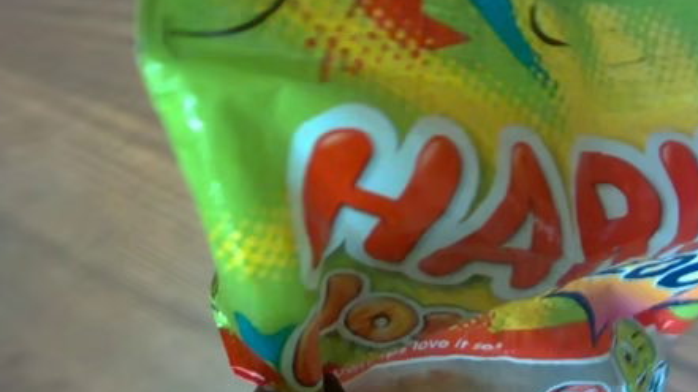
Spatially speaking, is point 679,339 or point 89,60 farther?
point 89,60

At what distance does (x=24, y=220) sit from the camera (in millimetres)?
225

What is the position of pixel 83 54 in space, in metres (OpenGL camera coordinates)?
(-0.097, 0.052, -0.180)

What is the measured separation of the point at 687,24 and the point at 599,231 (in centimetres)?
4.9

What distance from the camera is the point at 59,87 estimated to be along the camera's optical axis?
0.189m

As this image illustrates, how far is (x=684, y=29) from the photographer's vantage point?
4.69 inches

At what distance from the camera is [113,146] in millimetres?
190

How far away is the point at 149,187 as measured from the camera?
0.625 ft

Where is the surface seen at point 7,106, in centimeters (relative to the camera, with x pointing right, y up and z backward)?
(-14.4, 3.8, -20.3)

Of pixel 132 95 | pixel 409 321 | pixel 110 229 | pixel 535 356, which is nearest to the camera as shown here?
pixel 409 321

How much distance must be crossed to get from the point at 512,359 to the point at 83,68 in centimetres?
17.2

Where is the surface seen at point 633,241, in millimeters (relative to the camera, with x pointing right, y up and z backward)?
(63, -10, -119)

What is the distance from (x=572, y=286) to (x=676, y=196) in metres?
0.029

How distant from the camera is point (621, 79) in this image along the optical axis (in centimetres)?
11.9

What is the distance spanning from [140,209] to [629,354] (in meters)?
0.169

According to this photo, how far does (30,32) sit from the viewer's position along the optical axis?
185 millimetres

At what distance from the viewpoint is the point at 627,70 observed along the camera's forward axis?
11.9 cm

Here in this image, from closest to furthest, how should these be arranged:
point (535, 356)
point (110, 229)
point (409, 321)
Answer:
point (409, 321), point (535, 356), point (110, 229)

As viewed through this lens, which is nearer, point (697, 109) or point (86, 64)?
point (697, 109)

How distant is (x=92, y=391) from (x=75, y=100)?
0.516 feet

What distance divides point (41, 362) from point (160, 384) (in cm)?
8.6

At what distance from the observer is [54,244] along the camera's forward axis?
0.223m
